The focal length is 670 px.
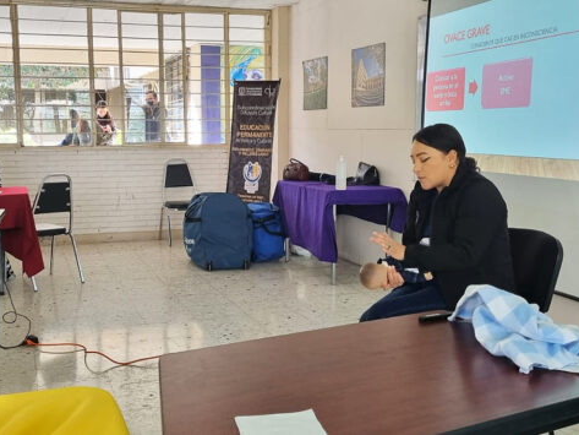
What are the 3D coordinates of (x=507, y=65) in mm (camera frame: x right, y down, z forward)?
(1183, -827, 3730)

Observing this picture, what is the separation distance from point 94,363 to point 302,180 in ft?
9.85

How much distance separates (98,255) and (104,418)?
17.0 ft

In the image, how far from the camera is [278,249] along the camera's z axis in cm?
581

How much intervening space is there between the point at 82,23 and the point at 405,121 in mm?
3711

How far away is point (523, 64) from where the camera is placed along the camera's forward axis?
3611mm

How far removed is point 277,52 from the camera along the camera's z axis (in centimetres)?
715

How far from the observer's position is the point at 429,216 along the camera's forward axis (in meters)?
2.64

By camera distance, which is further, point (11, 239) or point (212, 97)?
point (212, 97)

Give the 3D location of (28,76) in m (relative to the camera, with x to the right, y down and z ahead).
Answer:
(-2.64, -1.43, 6.66)

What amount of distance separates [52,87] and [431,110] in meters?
4.10

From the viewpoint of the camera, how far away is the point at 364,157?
5.64 meters

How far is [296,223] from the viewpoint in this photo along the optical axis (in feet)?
18.4

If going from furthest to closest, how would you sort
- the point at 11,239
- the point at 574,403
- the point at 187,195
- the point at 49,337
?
the point at 187,195, the point at 11,239, the point at 49,337, the point at 574,403

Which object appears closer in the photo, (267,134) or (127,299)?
(127,299)

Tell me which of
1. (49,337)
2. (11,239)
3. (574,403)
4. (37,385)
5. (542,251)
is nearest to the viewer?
(574,403)

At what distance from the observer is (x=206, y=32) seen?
23.9 feet

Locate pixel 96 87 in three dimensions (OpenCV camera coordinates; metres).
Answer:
(-2.02, -1.35, 6.89)

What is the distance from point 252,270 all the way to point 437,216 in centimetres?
327

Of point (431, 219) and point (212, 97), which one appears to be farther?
point (212, 97)

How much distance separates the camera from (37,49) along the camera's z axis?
6652 millimetres

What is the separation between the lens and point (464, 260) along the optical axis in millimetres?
2233

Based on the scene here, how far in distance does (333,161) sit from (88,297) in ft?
8.52
